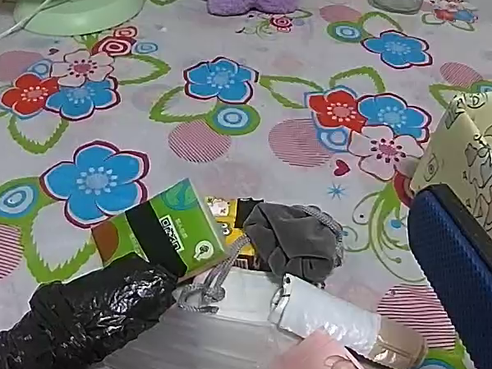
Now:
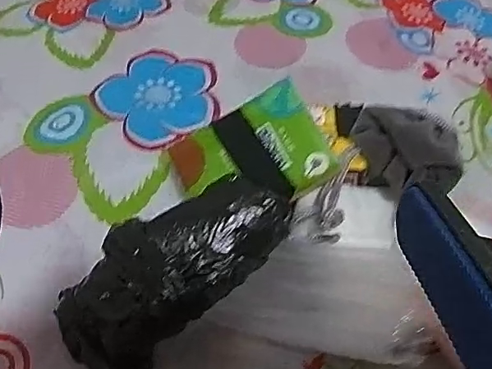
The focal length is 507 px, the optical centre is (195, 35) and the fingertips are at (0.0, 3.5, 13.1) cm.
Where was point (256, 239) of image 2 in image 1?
[145, 305]
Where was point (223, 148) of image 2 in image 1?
[132, 232]
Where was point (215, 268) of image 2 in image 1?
[111, 324]
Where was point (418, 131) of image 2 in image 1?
[298, 227]
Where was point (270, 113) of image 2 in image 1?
[171, 206]
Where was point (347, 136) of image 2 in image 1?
[241, 227]
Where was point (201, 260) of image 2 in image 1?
[100, 317]
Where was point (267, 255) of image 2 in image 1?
[156, 318]
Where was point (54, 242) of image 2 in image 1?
out of view
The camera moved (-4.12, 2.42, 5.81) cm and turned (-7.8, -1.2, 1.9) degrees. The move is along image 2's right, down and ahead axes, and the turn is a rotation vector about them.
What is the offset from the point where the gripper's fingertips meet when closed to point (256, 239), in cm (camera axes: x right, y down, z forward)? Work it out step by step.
Match in image 1: (145, 305)
Lens distortion: too large to triangulate
Depth by eye: about 19.3 cm
Right of the camera: about 2.5 cm
Down from the camera: about 8.3 cm
Offset = (right, down, depth) - fingertips = (2.5, 8.3, 19.3) - (0.0, 3.5, 13.1) = (2.5, 4.8, 6.2) cm
Between the fingers? no
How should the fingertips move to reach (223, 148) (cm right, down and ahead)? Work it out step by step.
Match in image 1: (132, 232)
Lens distortion: large, but it has little effect on this depth
With the camera's turn undone = (132, 232) rotated by (7.8, 1.2, -1.9) degrees = (150, 157)
Disparity in x = 150 - 223 = -73 px
Pixels from centre = 150 - 195 = -45 px
Depth = (focal length * move right - pixels from centre * move ahead) / disparity = (507 * (-4.12) - (-45) * 5.81) / (-73) = (-2088.84 - (-261.45)) / (-73) = -1827.39 / (-73) = 25.0 cm
Right of the camera = (x - centre x) * depth / focal length = (223 - 195) * 25.0 / 507 = 1.4 cm
Down from the camera = (y - centre y) * depth / focal length = (148 - 35) * 25.0 / 507 = 5.6 cm
Offset = (right, down, depth) - fingertips = (1.4, 5.6, 25.0) - (0.0, 3.5, 13.1) = (1.4, 2.1, 11.9) cm
Between the fingers? no
